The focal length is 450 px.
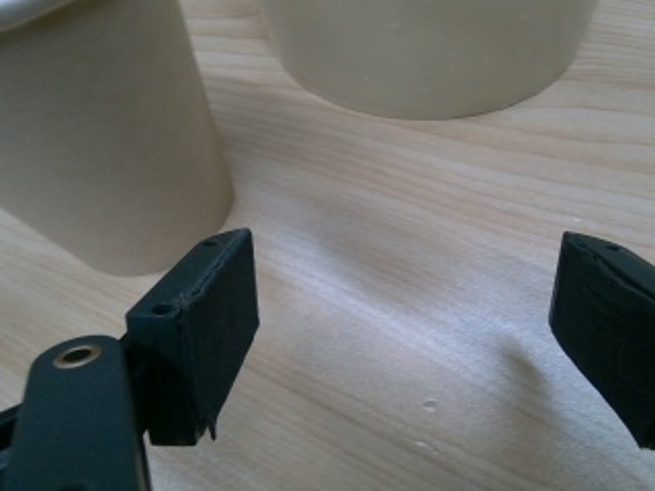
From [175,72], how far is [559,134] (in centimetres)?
12.4

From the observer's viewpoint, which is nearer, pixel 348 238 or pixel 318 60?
pixel 348 238

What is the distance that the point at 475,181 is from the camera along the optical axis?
0.465ft

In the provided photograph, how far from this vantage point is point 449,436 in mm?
102

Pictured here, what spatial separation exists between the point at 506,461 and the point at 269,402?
58mm

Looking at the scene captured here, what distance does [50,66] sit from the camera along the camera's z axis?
7.8cm

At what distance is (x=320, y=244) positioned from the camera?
13.6 centimetres

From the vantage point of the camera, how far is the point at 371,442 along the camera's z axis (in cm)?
10.3

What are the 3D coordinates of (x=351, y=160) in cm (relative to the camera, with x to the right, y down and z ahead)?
(0.8, -2.9, 15.3)

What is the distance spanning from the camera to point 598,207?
0.427 feet

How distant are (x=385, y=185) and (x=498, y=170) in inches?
1.48

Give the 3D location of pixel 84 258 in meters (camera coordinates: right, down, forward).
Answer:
(-0.068, 0.004, 0.132)

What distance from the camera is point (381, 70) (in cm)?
14.7

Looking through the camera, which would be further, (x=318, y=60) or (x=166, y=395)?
(x=318, y=60)

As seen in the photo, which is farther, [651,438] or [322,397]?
[322,397]

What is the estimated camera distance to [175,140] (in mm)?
109

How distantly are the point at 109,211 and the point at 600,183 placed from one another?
14.2 cm
